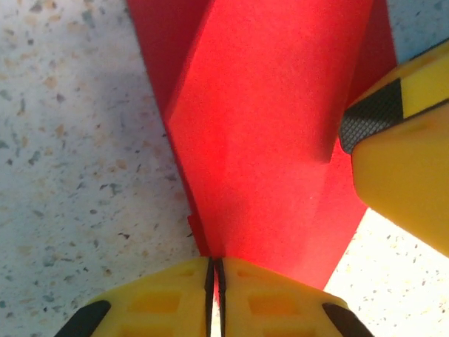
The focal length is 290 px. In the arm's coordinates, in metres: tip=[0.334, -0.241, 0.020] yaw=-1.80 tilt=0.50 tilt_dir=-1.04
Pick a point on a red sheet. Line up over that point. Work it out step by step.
Red sheet: pixel (271, 121)
Going straight down, the gripper lands at: (208, 261)
Gap right in the image ≈ 0.023 m
Gap up in the image ≈ 0.048 m
Image right, in the arm's axes = (cos(yaw), sin(yaw)) = (cos(-1.80), sin(-1.80)) = (-0.227, -0.974)
Image up, in the arm's axes = (-sin(yaw), cos(yaw)) = (0.974, -0.227)
Move = gap right · image right + gap up · image up = 0.023 · (-0.227, -0.974) + 0.048 · (0.974, -0.227) = (0.042, -0.033) m
New position = tip + move = (0.334, -0.241) + (0.042, -0.033) = (0.376, -0.274) m
Distance to move = √(0.042² + (-0.033)²) = 0.053 m
Already lined up (within 0.02 m)? 0.053 ≥ 0.02, so no
